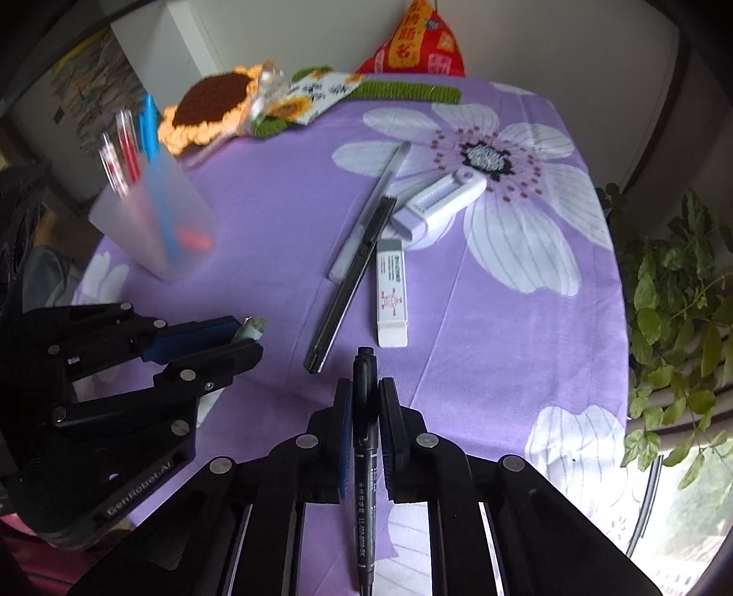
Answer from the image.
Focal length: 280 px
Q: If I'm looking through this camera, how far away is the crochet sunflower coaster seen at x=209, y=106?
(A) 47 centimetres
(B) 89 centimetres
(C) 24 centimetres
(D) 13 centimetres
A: (C)
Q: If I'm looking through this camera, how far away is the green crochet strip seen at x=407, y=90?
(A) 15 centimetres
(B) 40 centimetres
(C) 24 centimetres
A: (C)
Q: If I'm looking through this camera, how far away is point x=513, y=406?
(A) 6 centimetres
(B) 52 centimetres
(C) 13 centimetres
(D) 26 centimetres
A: (C)
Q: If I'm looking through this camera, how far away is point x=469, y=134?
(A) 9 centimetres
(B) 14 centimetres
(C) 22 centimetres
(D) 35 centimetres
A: (C)
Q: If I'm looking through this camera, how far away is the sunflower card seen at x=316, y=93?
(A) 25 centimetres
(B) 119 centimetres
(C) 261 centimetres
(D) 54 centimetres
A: (A)
